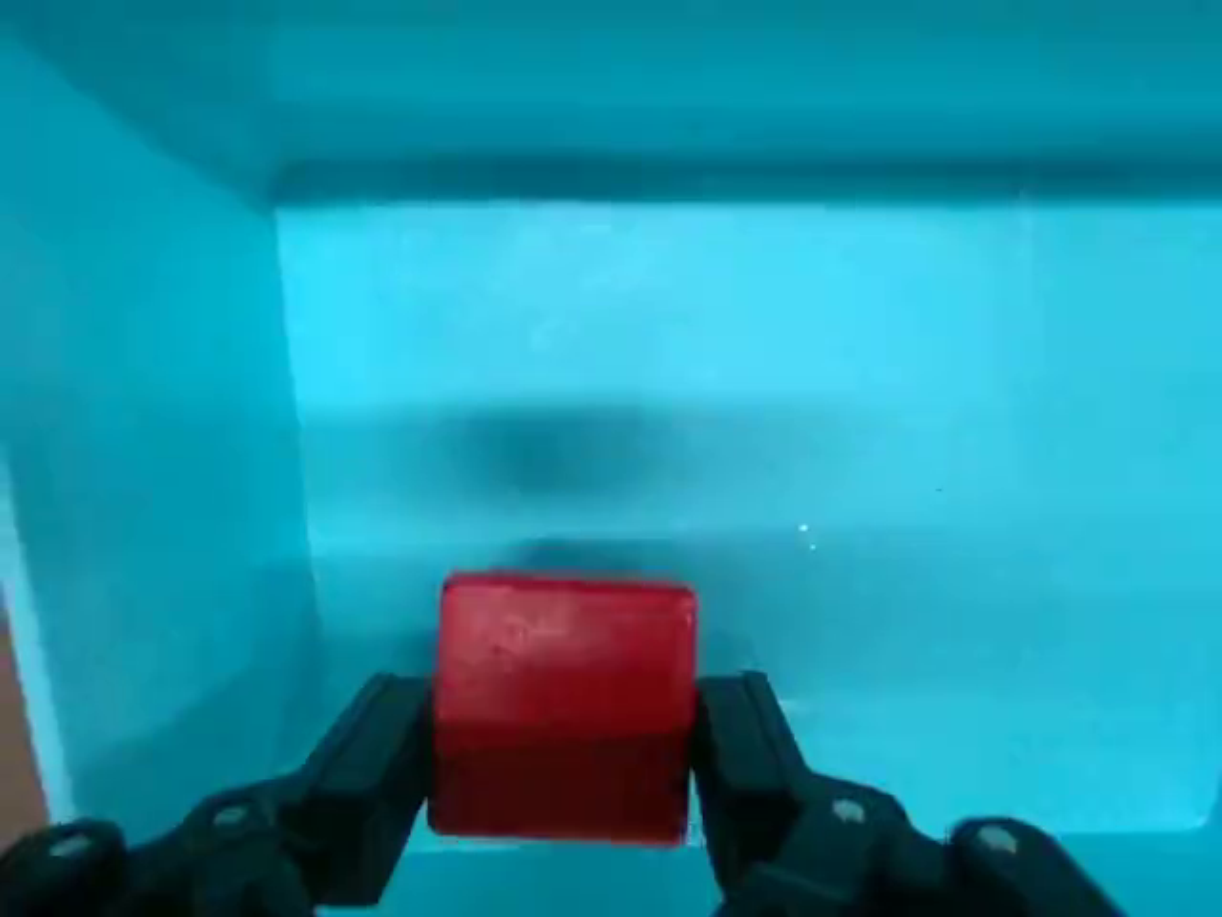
[request] open gripper how much for the red block at x=568, y=705? Answer in a sentence.
[reply] The width of the red block at x=568, y=705 is 4.5 centimetres.
[request] What's the range from the camera to the red block at x=568, y=705? Answer in a sentence.
[reply] Seen from the camera, the red block at x=568, y=705 lies at a depth of 12.5 centimetres.
